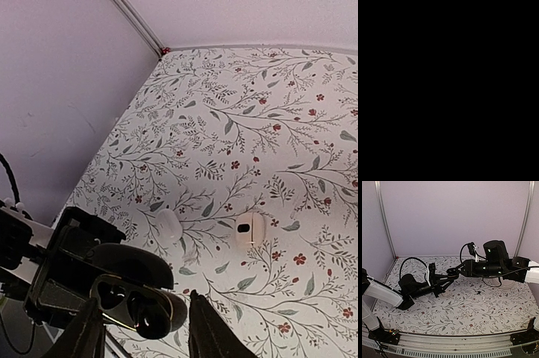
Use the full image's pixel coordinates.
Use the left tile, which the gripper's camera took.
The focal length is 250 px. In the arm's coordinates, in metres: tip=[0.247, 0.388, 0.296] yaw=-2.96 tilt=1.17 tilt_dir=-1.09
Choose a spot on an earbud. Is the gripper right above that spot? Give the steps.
Earbud: at (154, 317)
Going straight down, the gripper lands at: (154, 309)
Offset right in the picture ≈ 0.000 m
Offset up in the picture ≈ -0.003 m
Picture right, in the arm's axes = (cos(yaw), sin(yaw)) = (cos(-2.96), sin(-2.96)) = (-0.984, -0.181)
Picture up, in the arm's axes = (-sin(yaw), cos(yaw)) = (0.181, -0.984)
Move = offset right * picture right + offset up * picture up = 0.000 * (-0.984, -0.181) + (-0.003) * (0.181, -0.984) = (-0.001, 0.003) m
Target = tip + move = (0.247, 0.388) + (-0.001, 0.003) = (0.246, 0.391) m
Length of the move = sqrt((-0.001)^2 + 0.003^2) = 0.003 m
Lined up (within 0.02 m)? 0.003 < 0.02, so yes
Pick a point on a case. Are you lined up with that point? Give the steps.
Case: at (126, 296)
Going straight down, the gripper lands at: (154, 309)
Offset right in the picture ≈ -0.021 m
Offset up in the picture ≈ 0.009 m
Picture right, in the arm's axes = (cos(yaw), sin(yaw)) = (cos(-2.96), sin(-2.96)) = (-0.984, -0.181)
Picture up, in the arm's axes = (-sin(yaw), cos(yaw)) = (0.181, -0.984)
Move = offset right * picture right + offset up * picture up = -0.021 * (-0.984, -0.181) + 0.009 * (0.181, -0.984) = (0.022, -0.005) m
Target = tip + move = (0.247, 0.388) + (0.022, -0.005) = (0.269, 0.383) m
Length of the move = sqrt(0.022^2 + (-0.005)^2) = 0.023 m
Lined up (within 0.02 m)? 0.023 >= 0.02, so no
